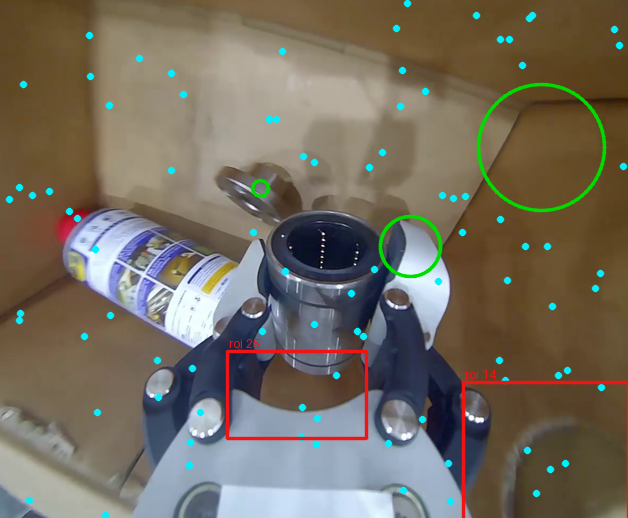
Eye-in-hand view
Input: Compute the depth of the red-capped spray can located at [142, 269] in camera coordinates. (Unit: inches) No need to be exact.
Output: roughly 6 in
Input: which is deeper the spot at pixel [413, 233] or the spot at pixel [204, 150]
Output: the spot at pixel [204, 150]
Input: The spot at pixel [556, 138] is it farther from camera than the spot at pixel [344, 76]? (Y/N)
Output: N
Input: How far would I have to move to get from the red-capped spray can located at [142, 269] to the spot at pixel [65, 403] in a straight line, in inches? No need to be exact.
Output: roughly 3 in
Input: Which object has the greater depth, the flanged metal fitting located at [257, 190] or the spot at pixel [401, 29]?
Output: the flanged metal fitting located at [257, 190]
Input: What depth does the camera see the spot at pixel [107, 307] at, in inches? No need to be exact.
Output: roughly 8 in
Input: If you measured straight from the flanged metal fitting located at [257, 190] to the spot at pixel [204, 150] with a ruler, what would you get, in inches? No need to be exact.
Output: roughly 3 in
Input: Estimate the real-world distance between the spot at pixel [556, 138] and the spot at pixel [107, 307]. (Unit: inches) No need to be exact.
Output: roughly 12 in
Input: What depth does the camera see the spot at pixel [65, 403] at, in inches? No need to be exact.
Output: roughly 5 in
